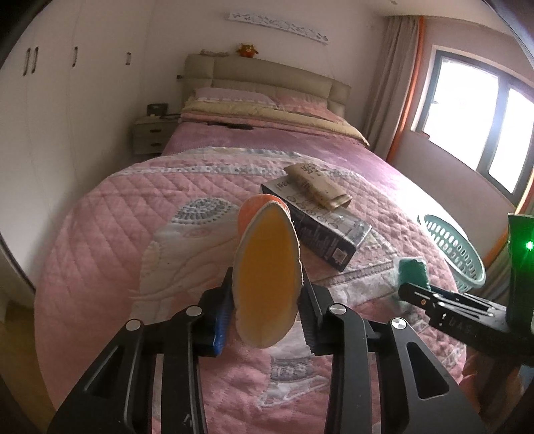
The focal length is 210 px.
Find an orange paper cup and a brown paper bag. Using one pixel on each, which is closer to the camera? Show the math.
Orange paper cup: pixel (267, 277), depth ≈ 9.4 cm
Brown paper bag: pixel (317, 181), depth ≈ 24.2 cm
Compare the depths: 9.4 < 24.2
Answer: orange paper cup
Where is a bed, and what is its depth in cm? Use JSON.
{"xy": [132, 217], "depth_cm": 20.1}
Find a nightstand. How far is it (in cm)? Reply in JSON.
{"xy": [150, 133], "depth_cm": 162.4}
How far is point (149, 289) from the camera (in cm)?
14.7
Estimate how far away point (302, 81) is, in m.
1.853
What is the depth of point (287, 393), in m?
0.105
